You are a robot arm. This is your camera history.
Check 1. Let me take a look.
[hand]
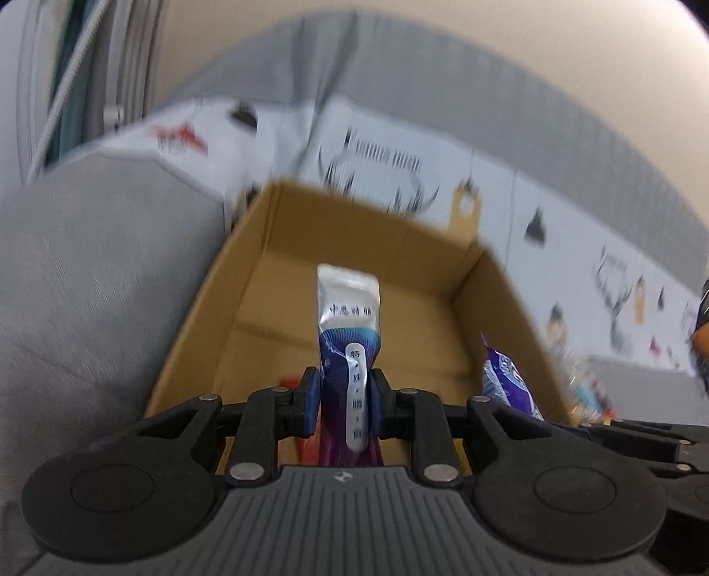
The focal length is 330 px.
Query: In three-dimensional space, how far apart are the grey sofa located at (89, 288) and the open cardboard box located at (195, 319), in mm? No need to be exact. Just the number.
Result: 69
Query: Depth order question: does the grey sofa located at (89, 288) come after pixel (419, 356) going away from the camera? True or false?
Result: False.
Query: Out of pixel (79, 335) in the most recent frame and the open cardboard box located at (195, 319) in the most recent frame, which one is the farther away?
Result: open cardboard box located at (195, 319) in the most recent frame
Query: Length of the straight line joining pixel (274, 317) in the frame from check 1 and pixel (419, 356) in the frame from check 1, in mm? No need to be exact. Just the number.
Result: 161
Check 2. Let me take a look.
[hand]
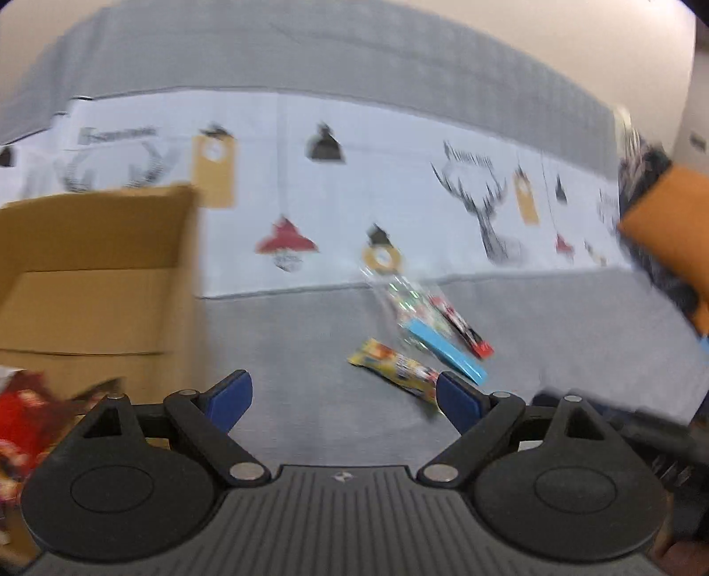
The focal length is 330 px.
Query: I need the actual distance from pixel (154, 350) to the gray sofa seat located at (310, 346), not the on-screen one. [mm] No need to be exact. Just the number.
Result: 156
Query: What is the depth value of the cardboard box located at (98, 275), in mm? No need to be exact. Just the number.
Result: 304
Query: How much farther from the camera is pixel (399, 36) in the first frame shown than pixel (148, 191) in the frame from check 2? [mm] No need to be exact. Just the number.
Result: 183
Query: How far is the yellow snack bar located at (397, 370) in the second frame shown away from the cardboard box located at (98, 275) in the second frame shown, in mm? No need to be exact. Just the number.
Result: 350
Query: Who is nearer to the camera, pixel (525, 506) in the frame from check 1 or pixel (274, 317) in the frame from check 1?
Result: pixel (525, 506) in the frame from check 1
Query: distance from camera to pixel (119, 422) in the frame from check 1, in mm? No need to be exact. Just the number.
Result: 138
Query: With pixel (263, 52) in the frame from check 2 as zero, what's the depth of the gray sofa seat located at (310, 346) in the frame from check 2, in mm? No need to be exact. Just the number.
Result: -70
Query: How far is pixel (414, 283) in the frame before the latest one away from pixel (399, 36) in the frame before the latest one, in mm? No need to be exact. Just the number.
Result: 468
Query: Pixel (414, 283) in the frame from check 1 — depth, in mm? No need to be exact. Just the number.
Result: 424
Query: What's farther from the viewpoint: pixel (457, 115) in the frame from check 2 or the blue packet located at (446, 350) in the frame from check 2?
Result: pixel (457, 115) in the frame from check 2
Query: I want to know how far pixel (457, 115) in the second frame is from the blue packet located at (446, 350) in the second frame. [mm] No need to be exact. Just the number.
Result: 466
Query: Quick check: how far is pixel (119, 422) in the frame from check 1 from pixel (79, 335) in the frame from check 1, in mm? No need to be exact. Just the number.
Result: 51
